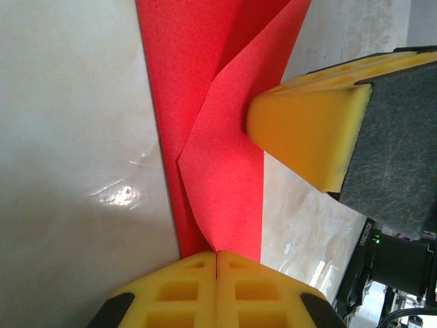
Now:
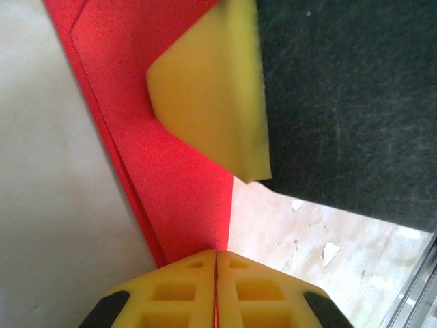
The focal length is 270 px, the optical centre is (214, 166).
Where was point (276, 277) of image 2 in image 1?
on the gripper
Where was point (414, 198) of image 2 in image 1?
moved
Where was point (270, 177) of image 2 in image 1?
moved
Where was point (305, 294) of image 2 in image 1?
on the gripper
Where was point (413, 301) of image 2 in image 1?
out of view
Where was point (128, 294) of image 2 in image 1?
on the gripper
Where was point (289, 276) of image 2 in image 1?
on the gripper
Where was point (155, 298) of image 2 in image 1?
on the gripper
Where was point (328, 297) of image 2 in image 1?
on the gripper
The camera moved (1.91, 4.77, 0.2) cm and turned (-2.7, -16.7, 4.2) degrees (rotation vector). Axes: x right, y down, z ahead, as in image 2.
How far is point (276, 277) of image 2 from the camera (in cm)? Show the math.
In image 1: it moves with the camera, so can't triangulate
Depth by eye ≈ 7.2 cm
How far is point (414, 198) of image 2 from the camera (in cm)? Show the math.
In image 1: it moved, so can't triangulate
Depth by eye ≈ 4.6 cm
